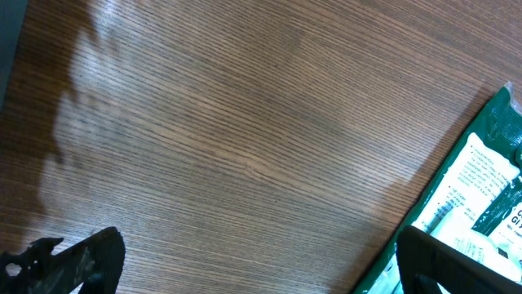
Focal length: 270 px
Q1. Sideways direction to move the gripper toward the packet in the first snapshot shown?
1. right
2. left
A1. 1

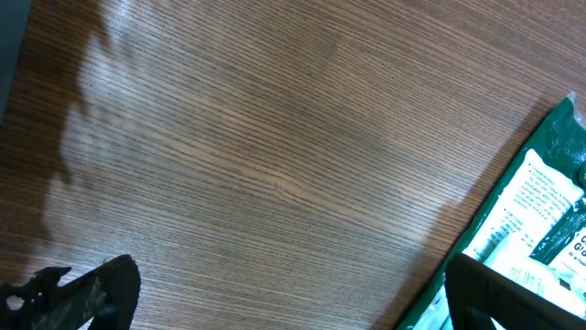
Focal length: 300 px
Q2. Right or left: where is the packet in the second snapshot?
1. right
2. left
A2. 1

